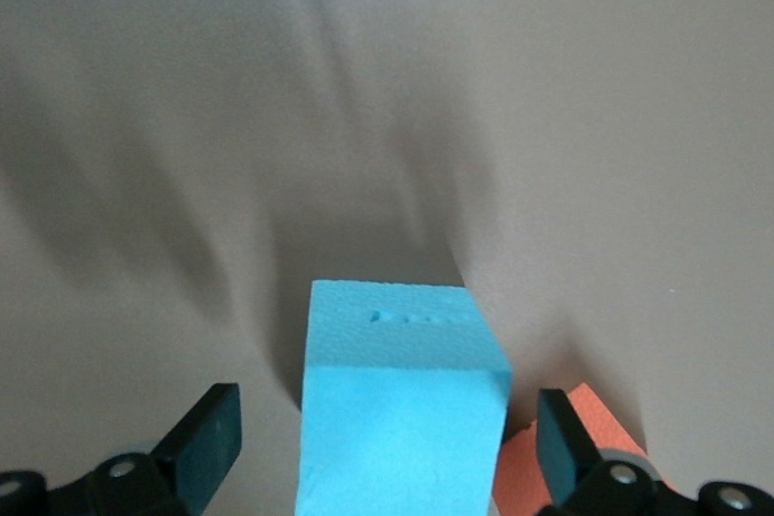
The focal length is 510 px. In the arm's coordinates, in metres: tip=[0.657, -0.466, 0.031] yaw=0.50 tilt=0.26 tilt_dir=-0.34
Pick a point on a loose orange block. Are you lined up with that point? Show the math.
Loose orange block: pixel (520, 478)
Spot straight below the gripper: (389, 414)
Offset right in the picture ≈ 0.054 m
Offset up in the picture ≈ -0.051 m
Picture right, in the arm's axes = (cos(yaw), sin(yaw)) = (cos(0.50), sin(0.50)) = (0.878, 0.479)
Picture up, in the arm's axes = (-sin(yaw), cos(yaw)) = (-0.479, 0.878)
Move = offset right × picture right + offset up × picture up = 0.054 × (0.878, 0.479) + (-0.051) × (-0.479, 0.878) = (0.072, -0.019) m
Goal = tip + move = (0.657, -0.466) + (0.072, -0.019) = (0.729, -0.485) m
Distance to move = √(0.072² + (-0.019)²) = 0.074 m
Lined up (within 0.02 m)? 0.074 ≥ 0.02, so no
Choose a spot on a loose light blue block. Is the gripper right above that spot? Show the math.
Loose light blue block: pixel (400, 407)
Spot straight below the gripper: (389, 414)
Offset right in the picture ≈ 0.002 m
Offset up in the picture ≈ 0.018 m
Picture right, in the arm's axes = (cos(yaw), sin(yaw)) = (cos(0.50), sin(0.50)) = (0.878, 0.479)
Picture up, in the arm's axes = (-sin(yaw), cos(yaw)) = (-0.479, 0.878)
Move = offset right × picture right + offset up × picture up = 0.002 × (0.878, 0.479) + 0.018 × (-0.479, 0.878) = (-0.007, 0.017) m
Goal = tip + move = (0.657, -0.466) + (-0.007, 0.017) = (0.650, -0.449) m
Distance to move = √((-0.007)² + 0.017²) = 0.018 m
Lined up (within 0.02 m)? 0.018 < 0.02, so yes
